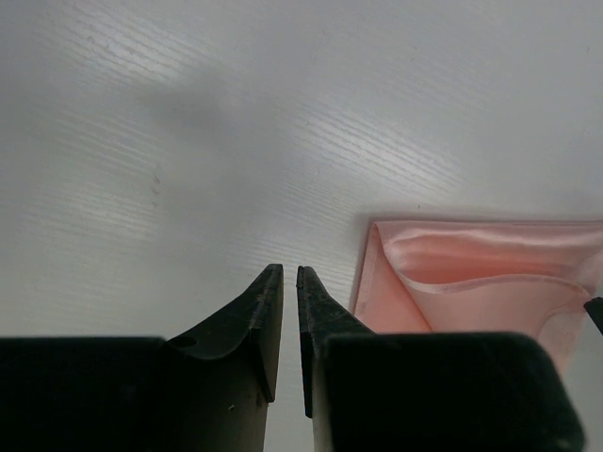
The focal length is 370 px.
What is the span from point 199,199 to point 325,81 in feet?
0.348

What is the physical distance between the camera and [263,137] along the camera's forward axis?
226 millimetres

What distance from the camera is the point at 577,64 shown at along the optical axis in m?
0.270

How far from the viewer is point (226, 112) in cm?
21.6

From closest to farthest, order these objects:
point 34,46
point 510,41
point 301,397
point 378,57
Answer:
point 34,46 → point 378,57 → point 510,41 → point 301,397

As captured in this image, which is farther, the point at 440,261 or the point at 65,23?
the point at 440,261

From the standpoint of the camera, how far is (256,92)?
21.7cm

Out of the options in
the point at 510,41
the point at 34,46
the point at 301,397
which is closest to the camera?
the point at 34,46

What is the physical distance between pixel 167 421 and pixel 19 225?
21.9 cm

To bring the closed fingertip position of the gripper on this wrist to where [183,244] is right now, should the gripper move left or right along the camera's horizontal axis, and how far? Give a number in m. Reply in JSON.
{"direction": "left", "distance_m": 0.071}

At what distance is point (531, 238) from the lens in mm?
314

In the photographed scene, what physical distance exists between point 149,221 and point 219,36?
0.376 feet

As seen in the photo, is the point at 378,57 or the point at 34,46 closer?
the point at 34,46

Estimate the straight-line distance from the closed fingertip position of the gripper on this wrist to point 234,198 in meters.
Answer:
0.100

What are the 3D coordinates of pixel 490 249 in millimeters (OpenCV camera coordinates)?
(154, 15, 303)

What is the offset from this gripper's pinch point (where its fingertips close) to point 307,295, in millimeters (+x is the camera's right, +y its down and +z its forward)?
(7, 2, -44)

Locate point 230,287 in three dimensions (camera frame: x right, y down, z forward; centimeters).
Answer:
(-5.1, 3.9, 25.3)

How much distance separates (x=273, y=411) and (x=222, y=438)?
0.842 ft

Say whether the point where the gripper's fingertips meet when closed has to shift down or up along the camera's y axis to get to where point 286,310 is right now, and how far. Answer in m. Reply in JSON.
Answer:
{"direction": "down", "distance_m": 0.042}

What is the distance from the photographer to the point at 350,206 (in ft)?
0.845

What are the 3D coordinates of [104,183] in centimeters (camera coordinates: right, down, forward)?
(-11.5, -2.8, 21.0)

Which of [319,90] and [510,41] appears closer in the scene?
[319,90]

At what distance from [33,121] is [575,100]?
364 millimetres

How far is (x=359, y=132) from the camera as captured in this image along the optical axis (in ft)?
0.794

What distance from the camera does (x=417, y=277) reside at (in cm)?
29.1

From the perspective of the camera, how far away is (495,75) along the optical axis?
0.837 feet

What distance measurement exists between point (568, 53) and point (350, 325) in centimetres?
29.7
